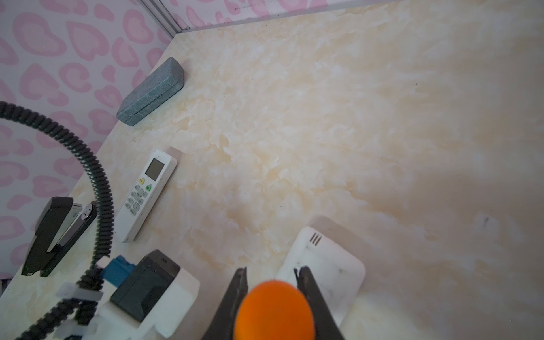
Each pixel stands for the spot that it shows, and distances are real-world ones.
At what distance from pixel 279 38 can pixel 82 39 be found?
48.1cm

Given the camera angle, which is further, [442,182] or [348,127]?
[348,127]

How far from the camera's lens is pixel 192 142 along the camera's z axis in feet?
0.99

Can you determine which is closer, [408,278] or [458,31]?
[408,278]

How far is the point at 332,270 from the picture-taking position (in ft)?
0.47

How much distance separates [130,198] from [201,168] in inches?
4.93

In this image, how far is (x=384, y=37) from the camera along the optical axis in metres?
0.21

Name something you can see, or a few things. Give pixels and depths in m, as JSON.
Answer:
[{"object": "grey oblong case", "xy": [152, 91], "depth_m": 0.369}]

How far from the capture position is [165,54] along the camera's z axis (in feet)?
1.64

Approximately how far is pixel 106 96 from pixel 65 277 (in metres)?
0.41

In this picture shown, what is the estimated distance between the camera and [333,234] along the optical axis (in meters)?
0.16

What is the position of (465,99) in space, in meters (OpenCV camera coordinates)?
(0.161, -0.055, 0.157)

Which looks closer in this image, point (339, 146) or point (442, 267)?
point (442, 267)

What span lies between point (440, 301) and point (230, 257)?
16.9cm

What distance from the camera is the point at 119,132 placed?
0.44 m

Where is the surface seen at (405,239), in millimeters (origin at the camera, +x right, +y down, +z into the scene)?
(100, 48, 141)

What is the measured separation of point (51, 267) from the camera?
0.34m

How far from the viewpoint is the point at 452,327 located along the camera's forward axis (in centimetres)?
11.5
